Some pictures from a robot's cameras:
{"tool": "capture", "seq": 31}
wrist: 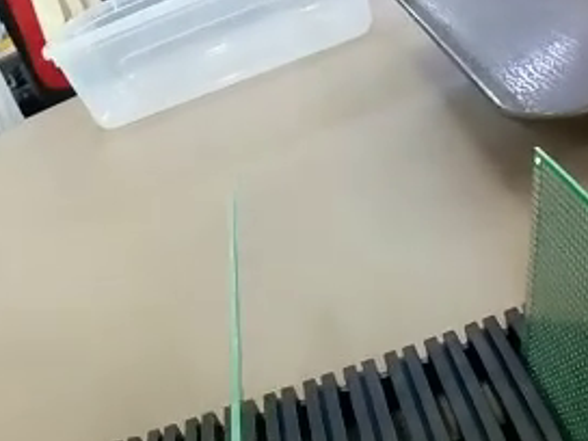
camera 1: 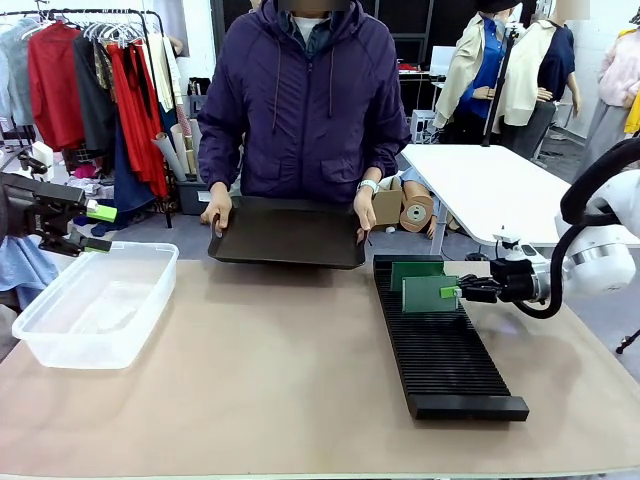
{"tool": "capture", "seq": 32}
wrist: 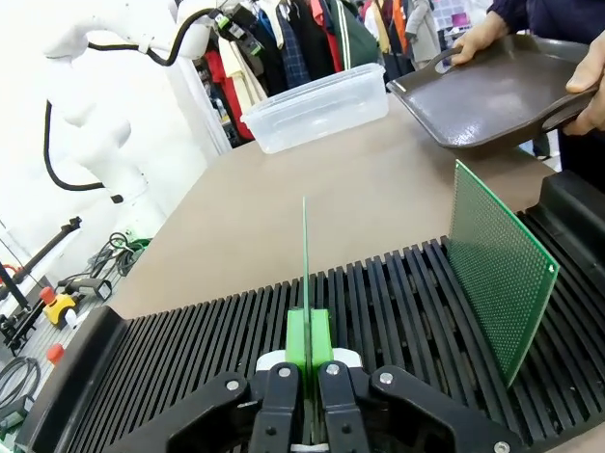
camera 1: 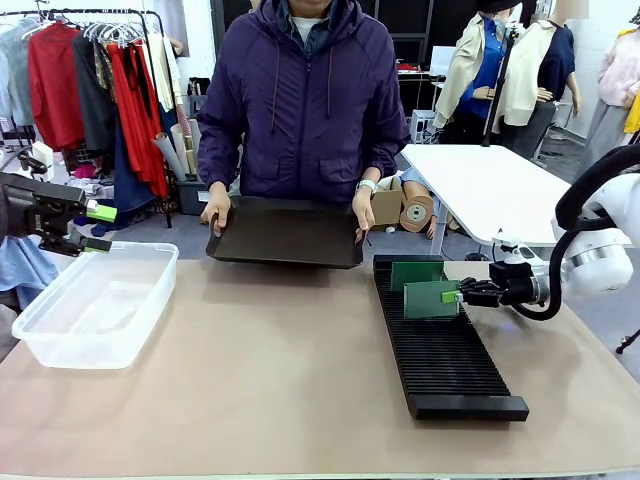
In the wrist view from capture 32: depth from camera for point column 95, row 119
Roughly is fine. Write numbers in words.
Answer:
Eight hundred one millimetres.
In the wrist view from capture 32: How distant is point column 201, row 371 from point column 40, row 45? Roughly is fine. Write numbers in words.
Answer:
Nine hundred thirty-five millimetres.
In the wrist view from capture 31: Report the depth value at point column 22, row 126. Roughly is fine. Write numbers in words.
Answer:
Nine hundred fifty-one millimetres.
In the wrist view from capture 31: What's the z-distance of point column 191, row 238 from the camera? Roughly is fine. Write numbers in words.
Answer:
Four hundred seventy-three millimetres.
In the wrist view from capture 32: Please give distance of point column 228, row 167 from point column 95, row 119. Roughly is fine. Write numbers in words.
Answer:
Four hundred twelve millimetres.
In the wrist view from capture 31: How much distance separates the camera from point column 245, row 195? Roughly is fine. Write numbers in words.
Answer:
Five hundred four millimetres.
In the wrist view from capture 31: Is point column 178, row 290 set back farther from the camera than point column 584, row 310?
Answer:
Yes.
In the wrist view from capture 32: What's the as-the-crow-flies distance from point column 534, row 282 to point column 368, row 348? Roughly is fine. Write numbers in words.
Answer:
One hundred eight millimetres.
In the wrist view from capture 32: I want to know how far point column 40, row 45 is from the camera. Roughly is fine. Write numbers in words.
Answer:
Six hundred thirty-one millimetres.
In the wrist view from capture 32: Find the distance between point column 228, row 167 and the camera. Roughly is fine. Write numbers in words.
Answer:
Eight hundred twenty-four millimetres.
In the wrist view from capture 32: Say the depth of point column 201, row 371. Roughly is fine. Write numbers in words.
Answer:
Two hundred thirty-one millimetres.
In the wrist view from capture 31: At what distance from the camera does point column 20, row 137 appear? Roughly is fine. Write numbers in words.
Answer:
Nine hundred two millimetres.
